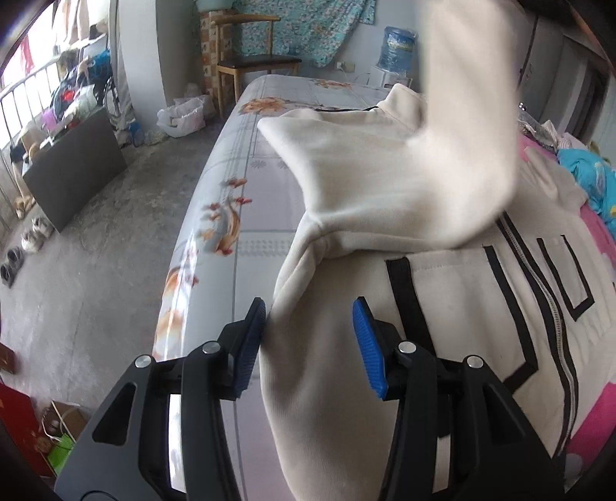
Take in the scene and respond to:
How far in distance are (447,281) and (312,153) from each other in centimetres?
15.3

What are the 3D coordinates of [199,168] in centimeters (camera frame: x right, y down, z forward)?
(-51.8, -36.3, 98.8)

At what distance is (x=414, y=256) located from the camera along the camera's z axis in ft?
0.519

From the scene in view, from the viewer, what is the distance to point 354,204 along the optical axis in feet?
0.542

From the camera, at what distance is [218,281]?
139 millimetres

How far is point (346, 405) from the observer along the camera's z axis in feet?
0.317

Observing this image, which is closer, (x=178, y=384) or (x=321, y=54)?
(x=178, y=384)

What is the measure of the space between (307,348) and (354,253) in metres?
0.072

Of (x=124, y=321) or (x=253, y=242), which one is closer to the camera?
(x=253, y=242)

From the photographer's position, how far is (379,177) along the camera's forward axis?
7.74 inches

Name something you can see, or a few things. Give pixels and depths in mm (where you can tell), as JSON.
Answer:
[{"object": "concrete floor", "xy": [96, 269]}, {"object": "wooden chair", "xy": [256, 61], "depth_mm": 958}, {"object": "cream zip jacket", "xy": [442, 293], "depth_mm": 142}, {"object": "water bottle", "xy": [396, 50]}, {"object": "pink blanket", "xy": [596, 410]}, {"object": "bed sheet", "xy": [238, 216], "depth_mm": 174}]

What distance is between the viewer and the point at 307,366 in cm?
10.8

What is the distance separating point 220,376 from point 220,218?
13.0 centimetres

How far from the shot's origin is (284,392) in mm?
98

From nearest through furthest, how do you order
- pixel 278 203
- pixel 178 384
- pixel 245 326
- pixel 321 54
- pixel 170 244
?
pixel 178 384, pixel 245 326, pixel 278 203, pixel 170 244, pixel 321 54

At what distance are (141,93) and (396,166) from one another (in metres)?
1.647

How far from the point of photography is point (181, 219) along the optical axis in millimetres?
793

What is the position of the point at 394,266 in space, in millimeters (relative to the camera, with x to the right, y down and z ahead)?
(57, 14, 153)
